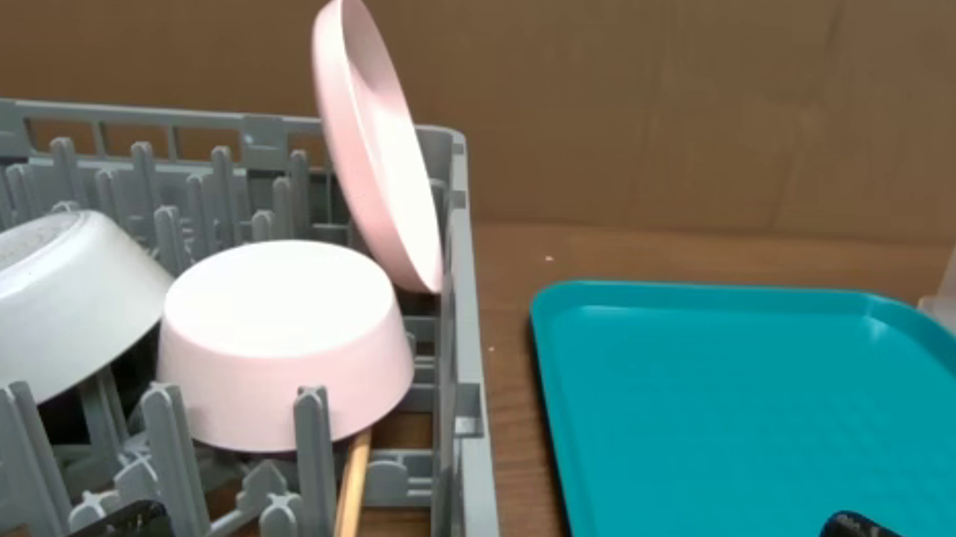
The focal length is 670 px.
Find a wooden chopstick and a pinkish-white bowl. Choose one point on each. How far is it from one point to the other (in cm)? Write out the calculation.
Wooden chopstick: at (357, 462), depth ~ 28.4 cm
Pinkish-white bowl: at (284, 322), depth ~ 27.1 cm
Offset in the image plane ~ 6.6 cm
Depth offset = 28.4 - 27.1 = 1.3 cm
Total distance = sqrt(offset in the image plane**2 + depth offset**2) = sqrt(6.6**2 + 1.3**2) = 6.7 cm
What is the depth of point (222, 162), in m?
0.456
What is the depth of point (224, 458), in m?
0.303
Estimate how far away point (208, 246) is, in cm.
44.7
